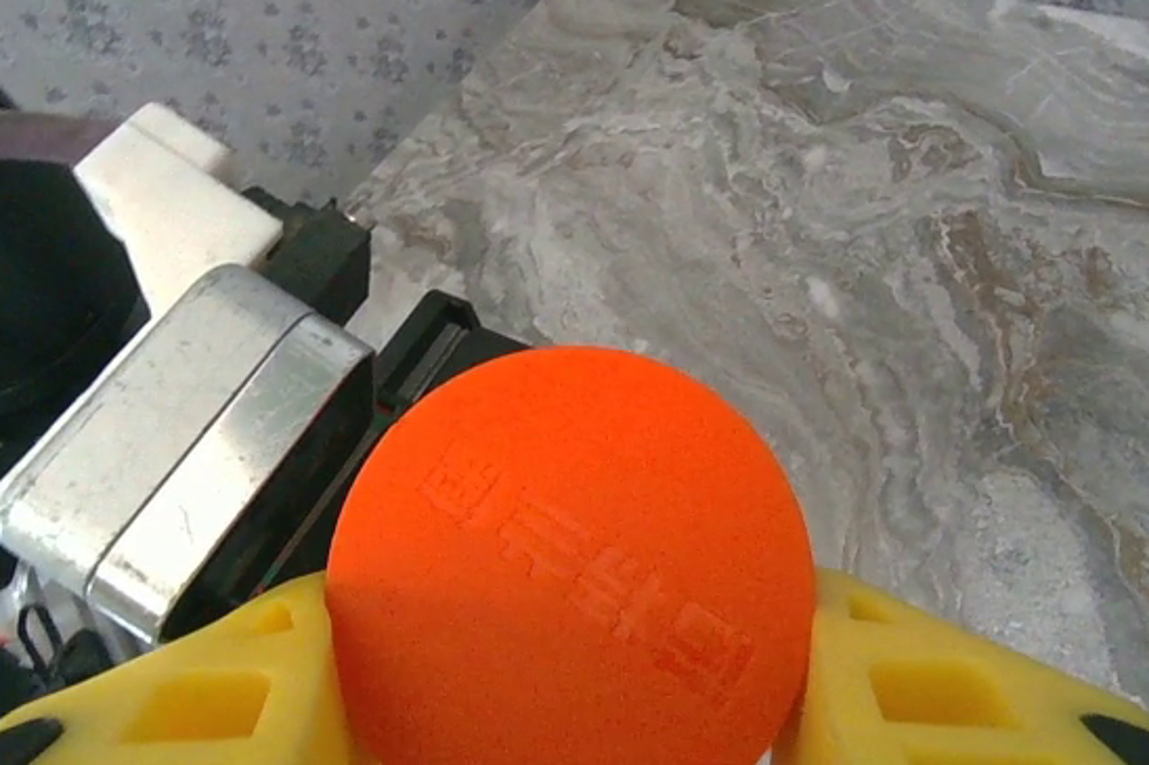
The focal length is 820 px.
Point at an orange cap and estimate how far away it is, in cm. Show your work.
Position in the image: (571, 579)
Endpoints: (328, 583), (812, 583)
Apparent span = 812 - 328 = 484 px
Actual span ~ 4.5 cm
Depth = focal length * actual span / apparent span = 820 * 4.5 / 484 = 7.6 cm
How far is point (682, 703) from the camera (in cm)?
7.2
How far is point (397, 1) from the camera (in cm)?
77.1
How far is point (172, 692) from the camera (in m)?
0.067
